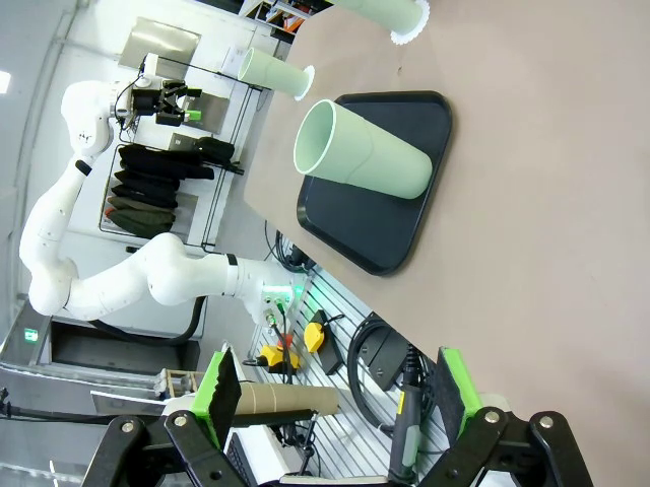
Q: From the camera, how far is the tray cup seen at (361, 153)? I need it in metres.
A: ~0.368m
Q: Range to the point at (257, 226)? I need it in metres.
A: ~2.791m
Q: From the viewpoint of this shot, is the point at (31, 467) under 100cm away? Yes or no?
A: no
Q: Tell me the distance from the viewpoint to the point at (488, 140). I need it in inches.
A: ~14.6in
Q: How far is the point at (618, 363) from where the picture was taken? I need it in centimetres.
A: ~22.0cm
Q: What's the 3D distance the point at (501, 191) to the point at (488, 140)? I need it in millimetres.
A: ~64mm
